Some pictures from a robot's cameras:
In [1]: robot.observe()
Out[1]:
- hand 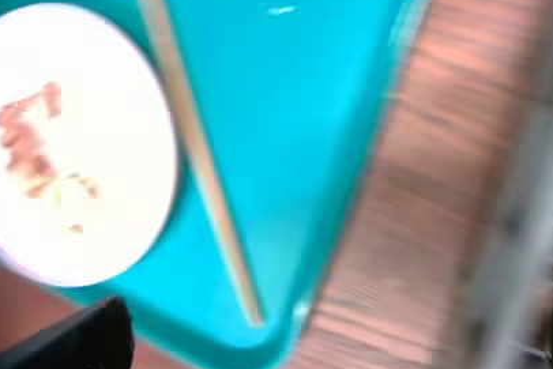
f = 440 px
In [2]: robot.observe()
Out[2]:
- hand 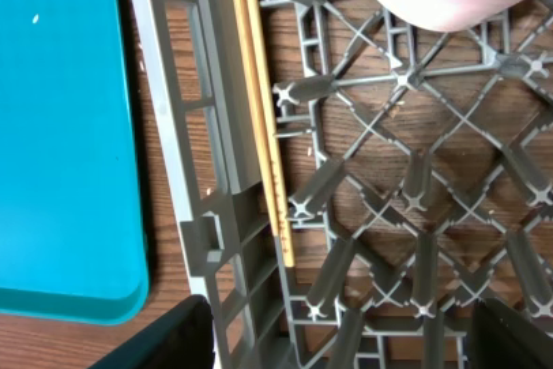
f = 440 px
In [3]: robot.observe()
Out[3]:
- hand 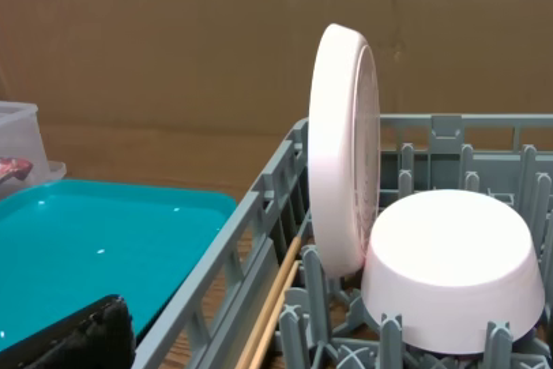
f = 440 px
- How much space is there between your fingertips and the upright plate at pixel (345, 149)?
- about 161 millimeters
